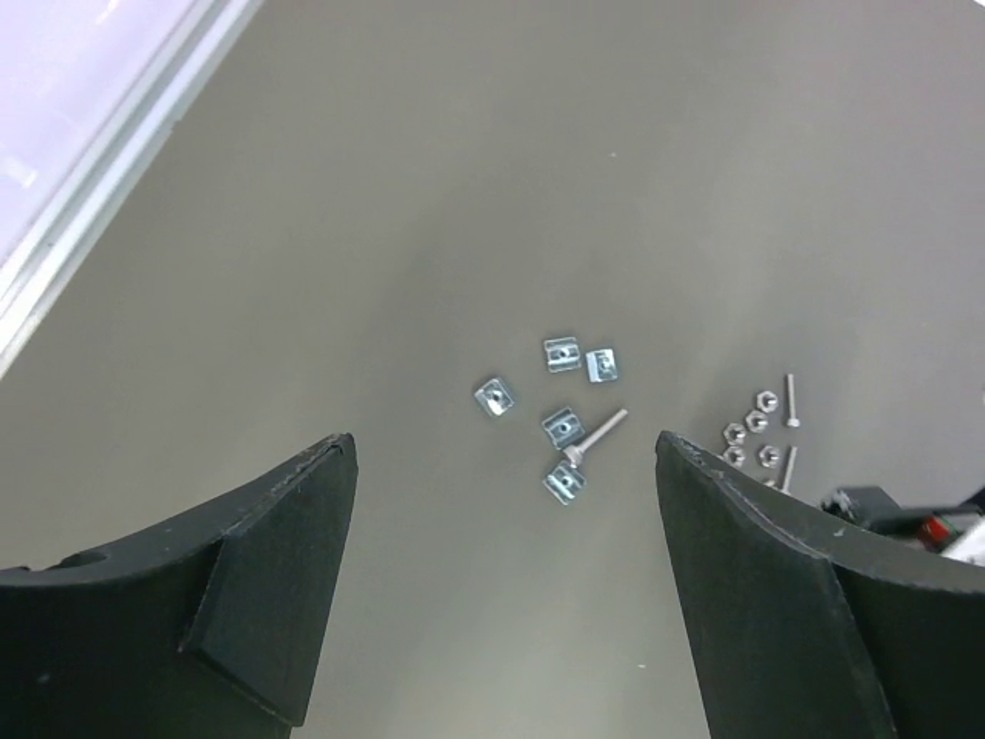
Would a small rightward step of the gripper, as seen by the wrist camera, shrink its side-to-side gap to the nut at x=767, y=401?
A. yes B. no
A

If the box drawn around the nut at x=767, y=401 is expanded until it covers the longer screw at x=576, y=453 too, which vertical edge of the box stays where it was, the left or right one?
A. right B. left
A

